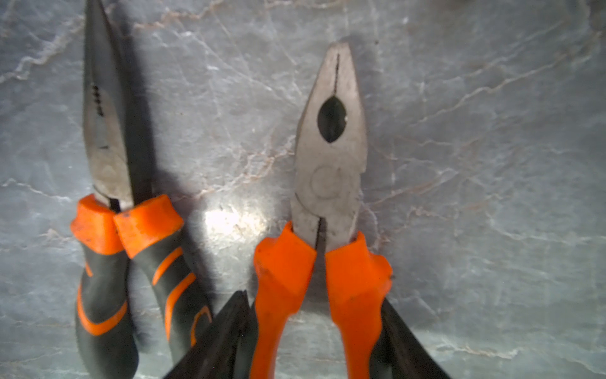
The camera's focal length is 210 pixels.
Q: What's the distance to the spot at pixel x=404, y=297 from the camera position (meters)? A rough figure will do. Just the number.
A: 0.09
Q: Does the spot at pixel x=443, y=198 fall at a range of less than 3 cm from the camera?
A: No.
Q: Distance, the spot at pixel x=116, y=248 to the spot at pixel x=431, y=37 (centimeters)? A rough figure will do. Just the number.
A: 14
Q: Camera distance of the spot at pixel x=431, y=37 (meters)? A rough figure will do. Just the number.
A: 0.07
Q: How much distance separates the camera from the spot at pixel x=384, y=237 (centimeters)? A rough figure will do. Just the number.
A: 9
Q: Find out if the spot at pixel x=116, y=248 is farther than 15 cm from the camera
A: No.
